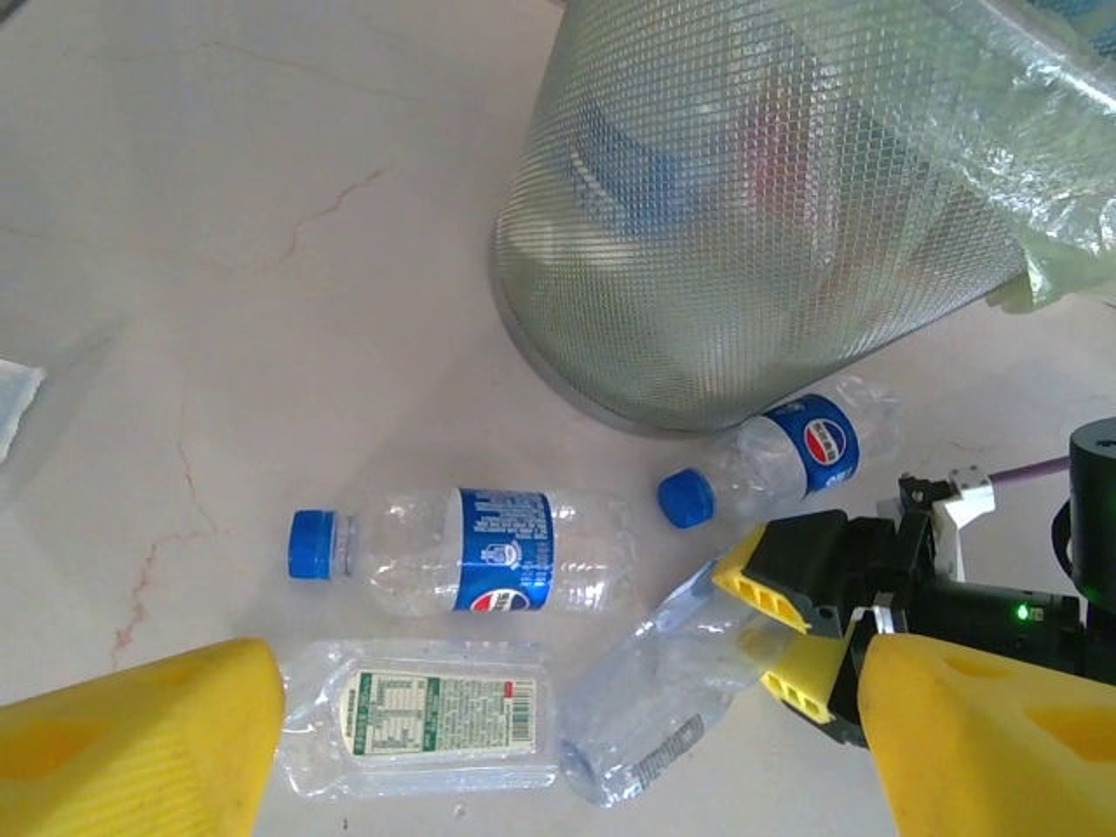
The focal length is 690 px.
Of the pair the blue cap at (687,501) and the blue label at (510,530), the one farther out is the blue cap.
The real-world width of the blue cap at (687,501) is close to 0.03 metres.
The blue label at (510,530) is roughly 0.04 metres across.
